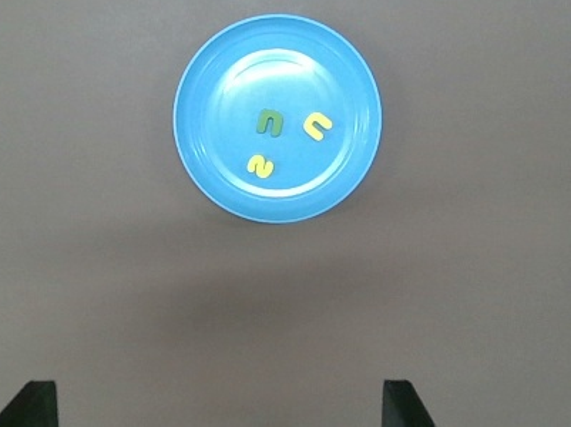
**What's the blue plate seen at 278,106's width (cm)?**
19.6 cm.

